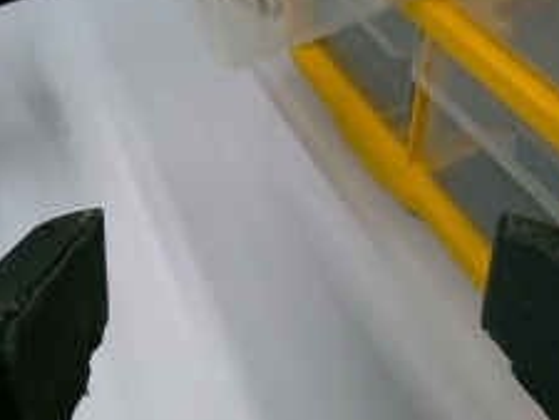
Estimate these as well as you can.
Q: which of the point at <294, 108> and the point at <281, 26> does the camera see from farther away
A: the point at <294, 108>
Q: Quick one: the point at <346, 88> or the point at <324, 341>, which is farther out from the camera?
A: the point at <346, 88>
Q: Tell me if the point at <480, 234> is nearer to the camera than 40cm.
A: yes
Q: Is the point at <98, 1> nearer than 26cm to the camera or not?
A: no
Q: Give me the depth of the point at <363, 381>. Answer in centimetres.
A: 25.2cm
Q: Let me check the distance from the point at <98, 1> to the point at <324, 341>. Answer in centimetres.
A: 37.2cm
